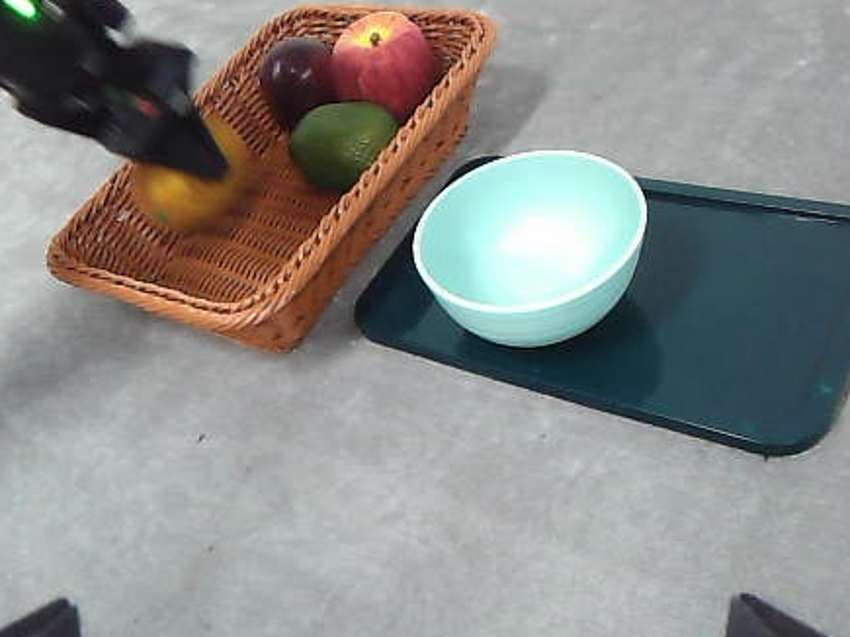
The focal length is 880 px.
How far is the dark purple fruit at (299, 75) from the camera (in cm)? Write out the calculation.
True size ≈ 5.2 cm
Edge pixels: (266, 96), (329, 57)
Size in pixels = sqrt((329 - 266)^2 + (96 - 57)^2) = 74 px
Distance = focal length * true size / size in pixels = 880 * 5.2 / 74 = 61.8 cm
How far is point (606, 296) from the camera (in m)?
0.428
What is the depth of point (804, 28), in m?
0.581
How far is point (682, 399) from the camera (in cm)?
42.8
